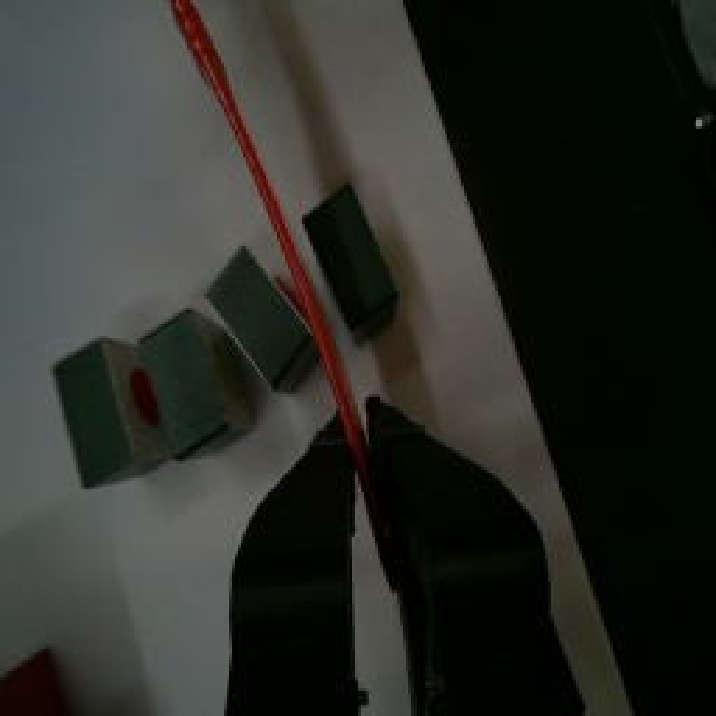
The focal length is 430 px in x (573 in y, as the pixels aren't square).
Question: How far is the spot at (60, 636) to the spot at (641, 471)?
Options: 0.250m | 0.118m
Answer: 0.250m

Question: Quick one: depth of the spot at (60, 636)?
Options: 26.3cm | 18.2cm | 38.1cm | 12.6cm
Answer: 18.2cm

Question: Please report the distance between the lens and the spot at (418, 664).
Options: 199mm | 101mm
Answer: 101mm

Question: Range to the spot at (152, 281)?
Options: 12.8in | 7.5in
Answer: 7.5in

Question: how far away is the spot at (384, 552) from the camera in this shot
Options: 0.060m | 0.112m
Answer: 0.112m

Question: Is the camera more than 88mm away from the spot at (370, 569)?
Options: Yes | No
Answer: Yes

